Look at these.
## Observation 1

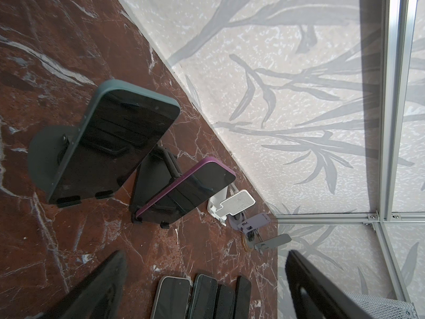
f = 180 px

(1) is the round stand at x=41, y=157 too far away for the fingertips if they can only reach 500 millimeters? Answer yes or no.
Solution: No
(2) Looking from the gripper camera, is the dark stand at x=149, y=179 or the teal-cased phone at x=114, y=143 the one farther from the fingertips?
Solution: The dark stand
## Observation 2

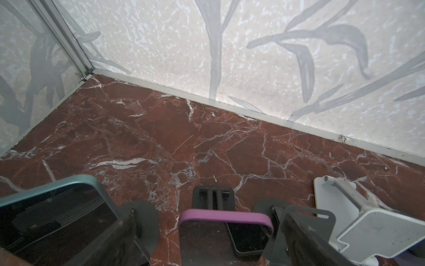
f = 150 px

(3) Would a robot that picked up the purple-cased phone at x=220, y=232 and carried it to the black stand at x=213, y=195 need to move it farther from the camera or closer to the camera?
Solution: Farther
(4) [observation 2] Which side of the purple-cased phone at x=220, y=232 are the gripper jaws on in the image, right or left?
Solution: Left
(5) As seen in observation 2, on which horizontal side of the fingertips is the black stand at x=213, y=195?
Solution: Right
